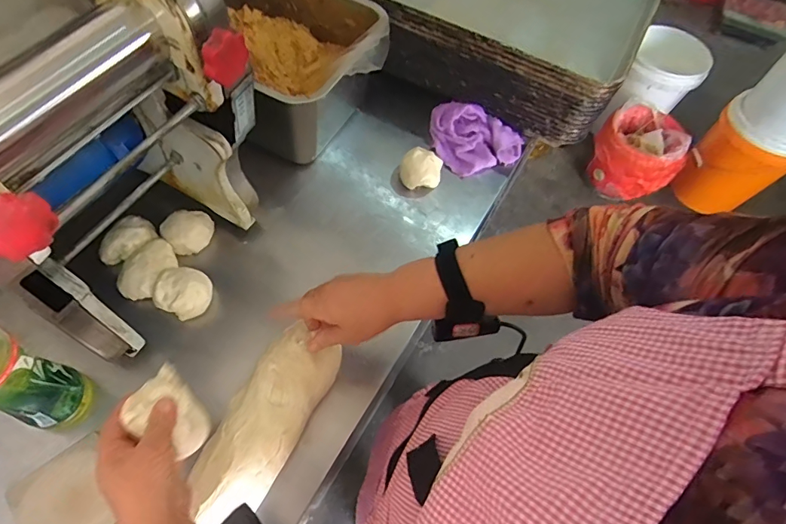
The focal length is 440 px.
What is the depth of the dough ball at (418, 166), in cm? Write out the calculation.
Endpoints: (398, 168), (442, 168)
Physical span ≈ 7.0 cm
Apparent span = 442 - 398 = 44 px
Distance from the camera = focal length · physical span / apparent span = 440 · 7.0 / 44 = 70.0 cm
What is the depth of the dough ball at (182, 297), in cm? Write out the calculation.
Endpoints: (152, 294), (213, 294)
Physical span ≈ 7.9 cm
Apparent span = 213 - 152 = 61 px
Distance from the camera = focal length · physical span / apparent span = 440 · 7.9 / 61 = 57.0 cm
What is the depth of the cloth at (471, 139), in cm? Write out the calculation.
Endpoints: (431, 139), (523, 139)
Physical span ≈ 15.6 cm
Apparent span = 523 - 431 = 92 px
Distance from the camera = focal length · physical span / apparent span = 440 · 15.6 / 92 = 74.6 cm
